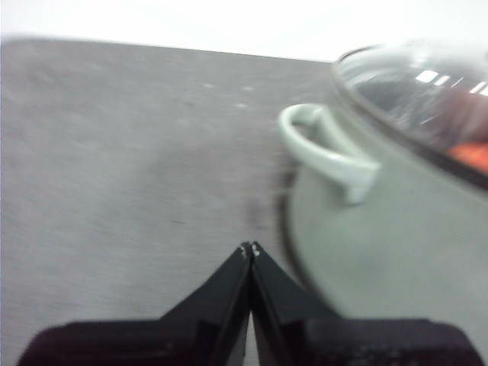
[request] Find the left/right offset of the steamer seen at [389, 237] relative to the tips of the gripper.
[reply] right 0.072 m
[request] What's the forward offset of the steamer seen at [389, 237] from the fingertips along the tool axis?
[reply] approximately 0.043 m
